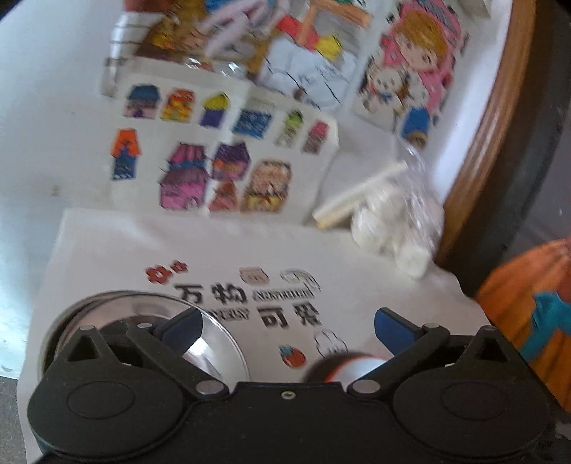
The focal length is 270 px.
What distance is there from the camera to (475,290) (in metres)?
0.695

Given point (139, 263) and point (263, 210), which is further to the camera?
point (263, 210)

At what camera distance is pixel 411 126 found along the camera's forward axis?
0.489 metres

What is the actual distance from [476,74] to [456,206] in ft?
1.194

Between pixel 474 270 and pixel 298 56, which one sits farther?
pixel 474 270

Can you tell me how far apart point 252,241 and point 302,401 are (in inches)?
14.46

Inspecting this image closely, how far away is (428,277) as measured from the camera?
520 mm

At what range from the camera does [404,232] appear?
0.476 m

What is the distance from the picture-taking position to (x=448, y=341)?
80 millimetres

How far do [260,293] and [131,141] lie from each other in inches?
10.87

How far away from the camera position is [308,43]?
31.6cm

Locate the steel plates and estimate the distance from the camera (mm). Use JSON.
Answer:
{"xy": [107, 311], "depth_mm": 187}

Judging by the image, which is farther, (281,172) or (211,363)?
(281,172)

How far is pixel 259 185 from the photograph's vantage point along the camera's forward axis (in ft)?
1.437

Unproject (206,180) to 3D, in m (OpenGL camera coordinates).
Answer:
(-0.127, 0.101, -0.394)

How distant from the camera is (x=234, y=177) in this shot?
1.350 ft

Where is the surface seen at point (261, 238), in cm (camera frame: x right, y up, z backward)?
(-4.3, 1.1, -43.1)

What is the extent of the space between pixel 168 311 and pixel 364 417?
0.211 meters
